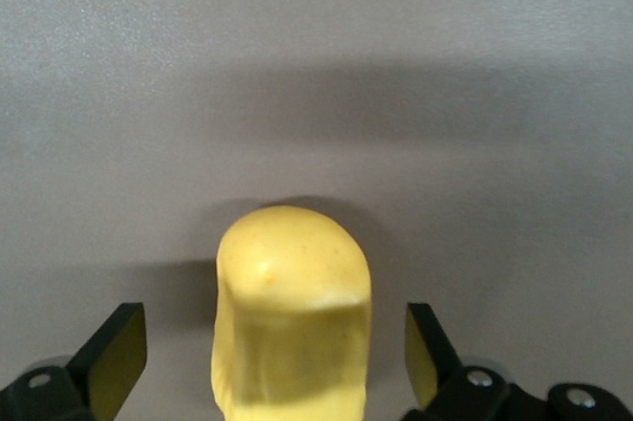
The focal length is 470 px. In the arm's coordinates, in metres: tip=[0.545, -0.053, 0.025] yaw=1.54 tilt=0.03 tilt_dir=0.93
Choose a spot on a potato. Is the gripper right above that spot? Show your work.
Potato: at (292, 323)
Where the gripper would land: (276, 336)
Offset right in the image ≈ 0.006 m
Offset up in the image ≈ 0.012 m
Image right, in the arm's axes = (cos(yaw), sin(yaw)) = (cos(1.54), sin(1.54)) = (0.031, 1.000)
Image up, in the arm's axes = (-sin(yaw), cos(yaw)) = (-1.000, 0.031)
Move = offset right × image right + offset up × image up = 0.006 × (0.031, 1.000) + 0.012 × (-1.000, 0.031) = (-0.012, 0.006) m
New position = tip + move = (0.545, -0.053) + (-0.012, 0.006) = (0.533, -0.047) m
Length of the move = √((-0.012)² + 0.006²) = 0.013 m
Lined up (within 0.02 m)? 0.013 < 0.02, so yes
